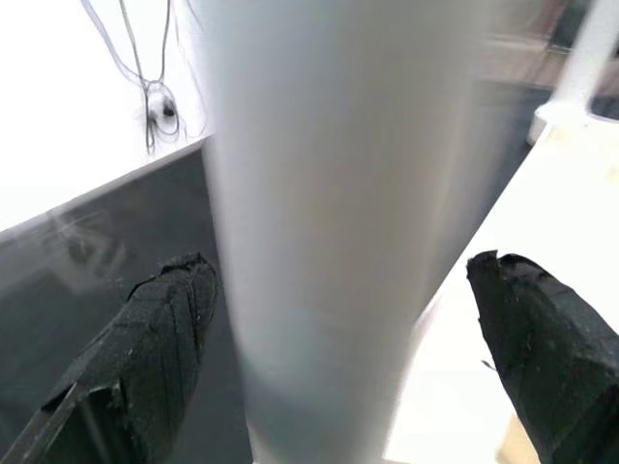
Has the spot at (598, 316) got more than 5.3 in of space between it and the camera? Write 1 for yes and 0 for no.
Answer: 0
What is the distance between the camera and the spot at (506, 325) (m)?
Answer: About 0.085 m.
